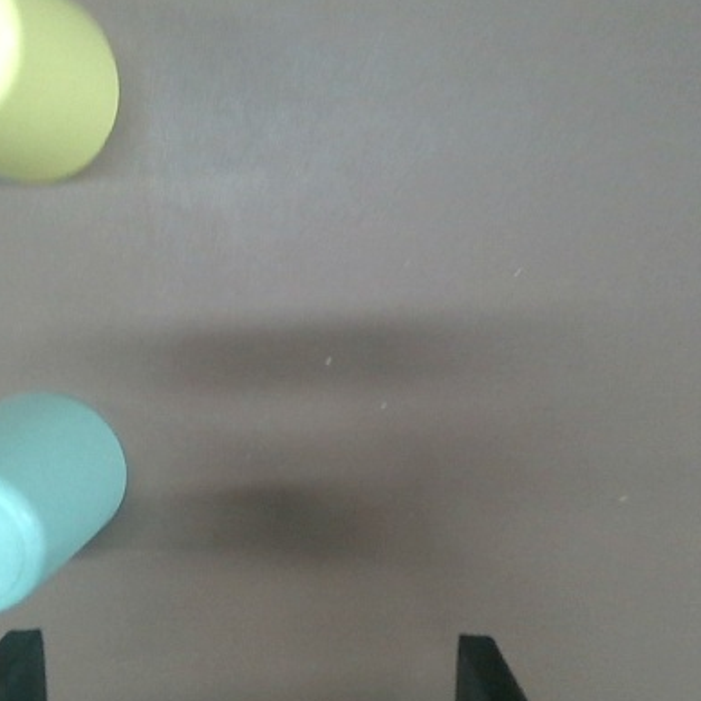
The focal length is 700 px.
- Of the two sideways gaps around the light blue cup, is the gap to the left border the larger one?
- no
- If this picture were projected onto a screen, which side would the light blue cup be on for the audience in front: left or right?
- left
